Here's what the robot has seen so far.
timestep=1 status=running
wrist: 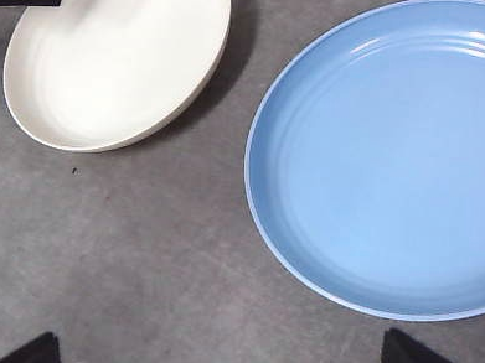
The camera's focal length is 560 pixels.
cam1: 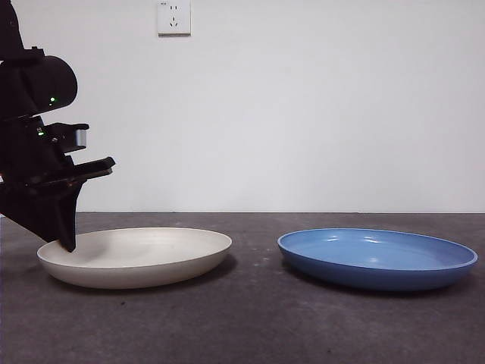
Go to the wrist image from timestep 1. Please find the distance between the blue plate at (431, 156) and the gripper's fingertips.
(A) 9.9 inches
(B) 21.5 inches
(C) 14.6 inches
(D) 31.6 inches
(A) 9.9 inches
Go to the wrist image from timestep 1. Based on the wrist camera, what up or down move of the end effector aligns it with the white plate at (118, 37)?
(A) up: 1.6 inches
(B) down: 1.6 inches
(A) up: 1.6 inches
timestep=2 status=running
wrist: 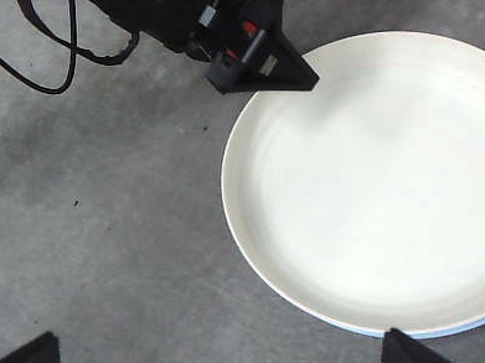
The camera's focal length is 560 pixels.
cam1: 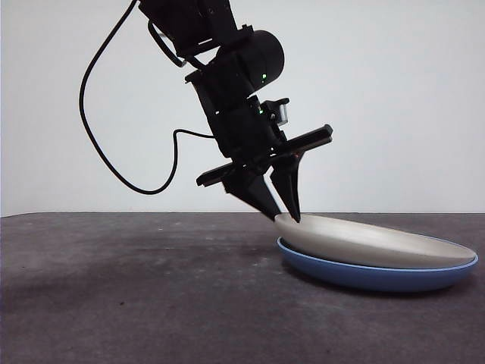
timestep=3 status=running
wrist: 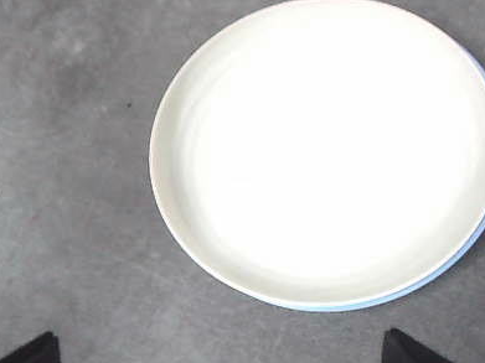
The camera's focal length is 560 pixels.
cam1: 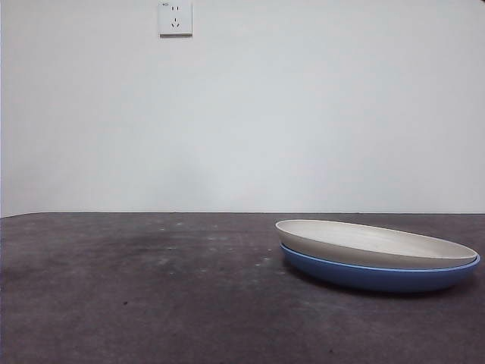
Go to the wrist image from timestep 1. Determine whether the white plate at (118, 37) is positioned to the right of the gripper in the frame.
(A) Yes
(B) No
(B) No
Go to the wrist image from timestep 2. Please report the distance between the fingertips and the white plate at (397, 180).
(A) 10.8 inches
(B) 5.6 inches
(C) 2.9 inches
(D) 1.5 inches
(A) 10.8 inches
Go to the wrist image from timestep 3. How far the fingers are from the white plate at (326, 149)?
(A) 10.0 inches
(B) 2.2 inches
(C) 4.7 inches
(A) 10.0 inches
